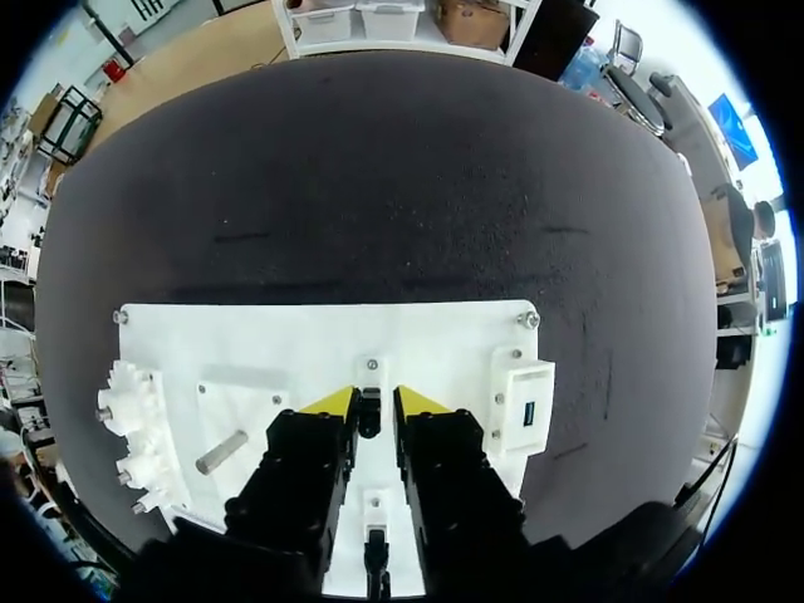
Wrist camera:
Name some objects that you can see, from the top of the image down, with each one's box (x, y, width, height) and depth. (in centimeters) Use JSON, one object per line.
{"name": "white plastic board", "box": [119, 300, 435, 297], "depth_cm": 12.6}
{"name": "metal rod", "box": [195, 430, 54, 45], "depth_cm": 8.0}

